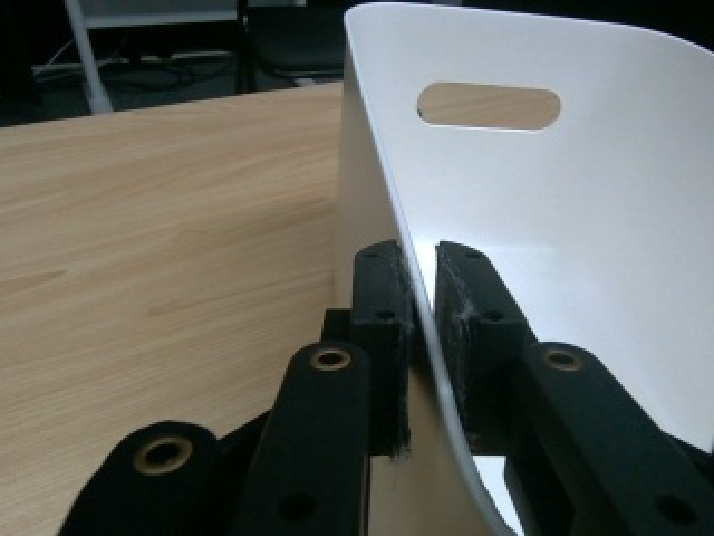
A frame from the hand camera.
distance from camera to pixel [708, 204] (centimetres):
22.9
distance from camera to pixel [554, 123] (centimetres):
28.2
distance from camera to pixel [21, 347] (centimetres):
24.7
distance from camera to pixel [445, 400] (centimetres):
7.7
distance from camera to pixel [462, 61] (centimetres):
25.7
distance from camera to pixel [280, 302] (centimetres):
28.4
